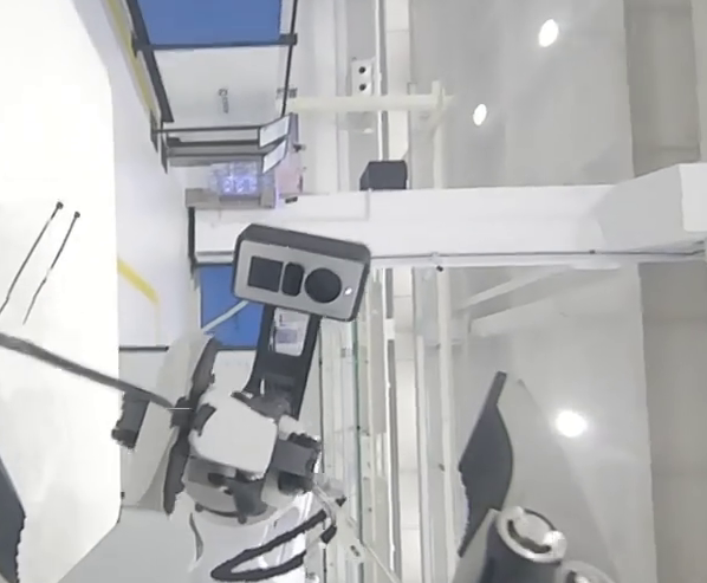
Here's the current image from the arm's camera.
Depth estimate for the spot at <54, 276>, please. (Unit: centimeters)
approximately 46.3 centimeters
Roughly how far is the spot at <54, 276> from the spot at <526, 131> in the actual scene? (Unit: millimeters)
approximately 4517 millimeters
